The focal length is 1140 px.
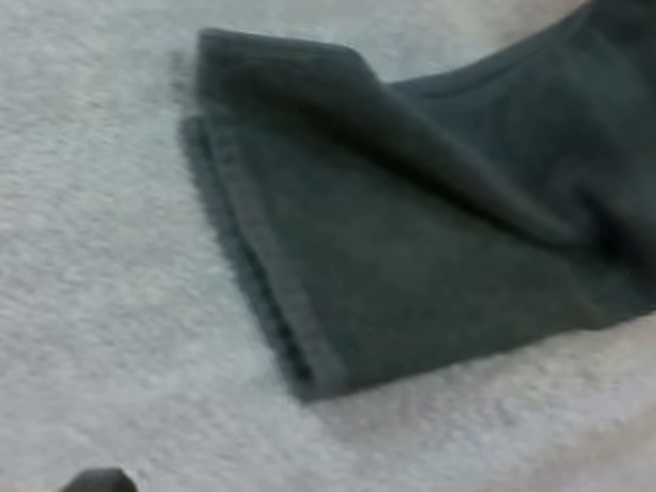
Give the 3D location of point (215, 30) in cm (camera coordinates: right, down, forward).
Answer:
(-4.5, -8.6, 46.3)

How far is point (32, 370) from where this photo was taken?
363 mm

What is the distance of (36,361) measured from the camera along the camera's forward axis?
365 mm

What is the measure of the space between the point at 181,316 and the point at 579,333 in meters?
0.18

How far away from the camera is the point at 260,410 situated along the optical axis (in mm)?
392

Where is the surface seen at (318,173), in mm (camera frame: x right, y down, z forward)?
(-4, -28, 443)

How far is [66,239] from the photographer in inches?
15.44

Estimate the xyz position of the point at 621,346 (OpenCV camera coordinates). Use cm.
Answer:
(12.6, 4.3, 48.7)

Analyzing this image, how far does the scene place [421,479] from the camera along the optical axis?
0.41 metres

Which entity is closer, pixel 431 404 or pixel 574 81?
pixel 431 404

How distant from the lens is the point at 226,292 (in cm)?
41.0

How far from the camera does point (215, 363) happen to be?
1.288ft

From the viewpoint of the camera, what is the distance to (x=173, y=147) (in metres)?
0.43

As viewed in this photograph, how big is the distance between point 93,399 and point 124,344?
0.02 metres

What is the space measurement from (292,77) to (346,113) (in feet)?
0.08

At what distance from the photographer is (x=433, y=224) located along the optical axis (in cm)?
45.6

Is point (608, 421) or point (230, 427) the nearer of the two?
point (230, 427)

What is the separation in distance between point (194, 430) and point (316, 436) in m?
0.04

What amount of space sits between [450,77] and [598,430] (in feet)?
0.55

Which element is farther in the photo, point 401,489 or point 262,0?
point 262,0
